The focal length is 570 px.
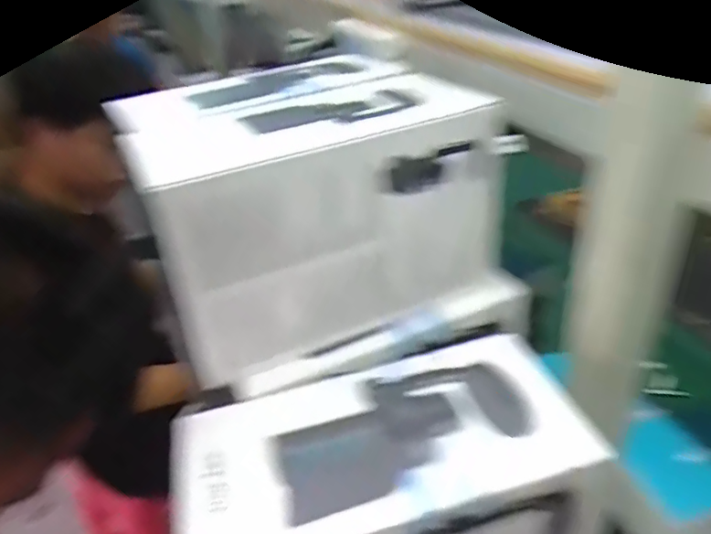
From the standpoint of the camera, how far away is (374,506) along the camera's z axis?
0.30 meters

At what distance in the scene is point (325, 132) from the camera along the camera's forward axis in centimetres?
36.4

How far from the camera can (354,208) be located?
36.9 centimetres

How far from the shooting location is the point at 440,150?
382 millimetres

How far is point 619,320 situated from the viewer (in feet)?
1.18

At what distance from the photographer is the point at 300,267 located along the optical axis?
364 millimetres

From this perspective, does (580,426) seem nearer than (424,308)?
Yes

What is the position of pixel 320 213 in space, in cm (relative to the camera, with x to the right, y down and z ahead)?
(-2.2, -3.4, 35.7)

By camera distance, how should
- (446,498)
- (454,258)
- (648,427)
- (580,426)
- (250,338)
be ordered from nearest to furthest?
(446,498) < (580,426) < (250,338) < (454,258) < (648,427)

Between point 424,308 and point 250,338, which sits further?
point 424,308

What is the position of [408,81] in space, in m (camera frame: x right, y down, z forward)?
(0.041, -0.145, 0.443)

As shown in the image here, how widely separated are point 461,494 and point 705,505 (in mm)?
364

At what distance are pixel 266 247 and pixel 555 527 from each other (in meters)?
0.24

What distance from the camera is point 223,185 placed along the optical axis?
312 mm

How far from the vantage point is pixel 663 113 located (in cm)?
31.3

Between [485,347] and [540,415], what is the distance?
63 mm

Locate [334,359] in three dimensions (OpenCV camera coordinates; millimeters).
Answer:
(-15, 66, 406)

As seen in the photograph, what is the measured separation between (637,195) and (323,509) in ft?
0.83

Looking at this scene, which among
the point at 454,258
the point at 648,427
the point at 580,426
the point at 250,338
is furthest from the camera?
the point at 648,427

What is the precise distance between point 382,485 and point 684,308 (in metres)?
0.99

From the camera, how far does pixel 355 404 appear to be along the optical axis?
1.183 feet

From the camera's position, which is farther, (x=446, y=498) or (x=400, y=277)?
(x=400, y=277)
